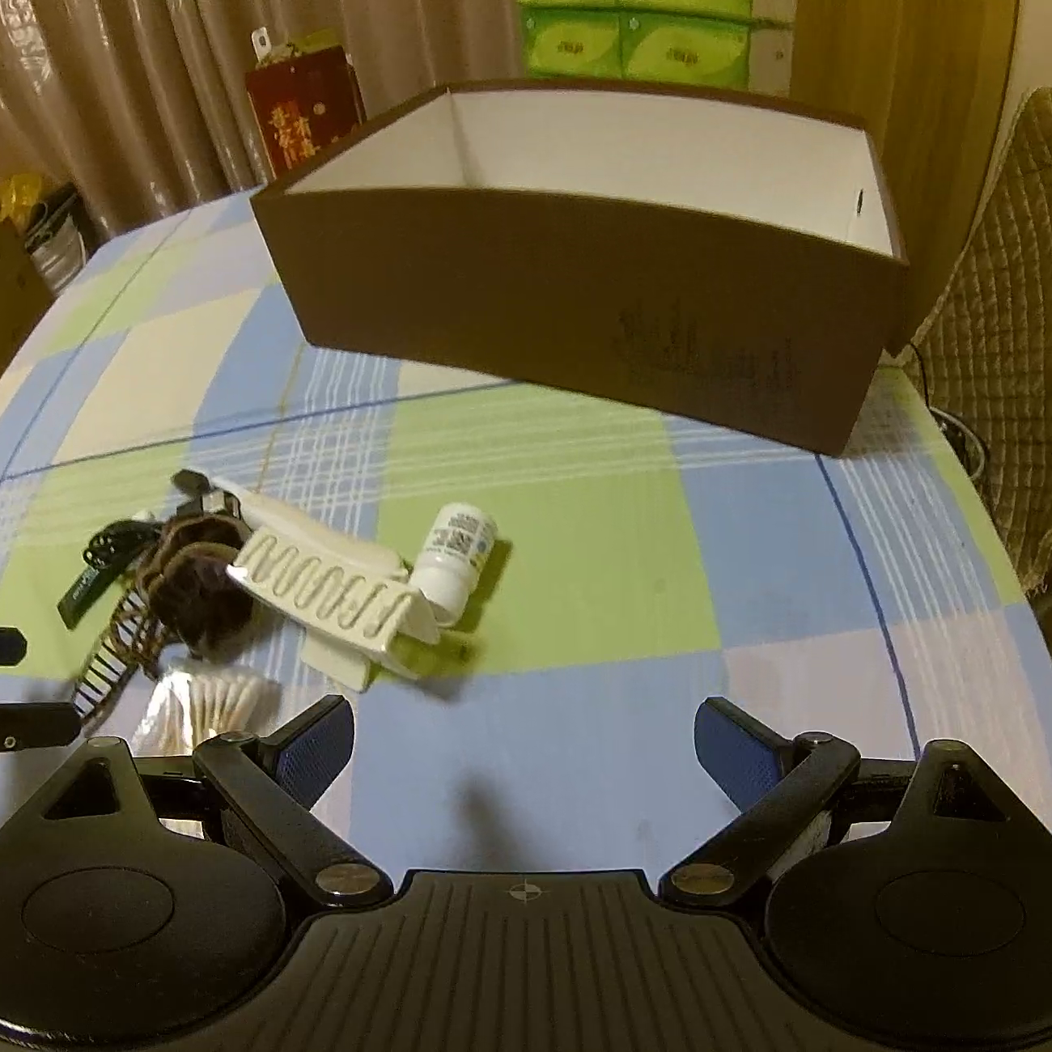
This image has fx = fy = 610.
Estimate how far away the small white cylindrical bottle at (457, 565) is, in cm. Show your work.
Actual size ≈ 2.6 cm
Edges: (421, 549), (479, 576)
Apparent size = √((479 − 421)² + (576 − 549)²) = 64 px
Depth = focal length × actual size / apparent size = 610 × 2.6 / 64 = 24.8 cm
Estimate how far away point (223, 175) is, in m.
1.176
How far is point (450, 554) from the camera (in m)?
0.242
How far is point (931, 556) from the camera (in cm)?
24.3
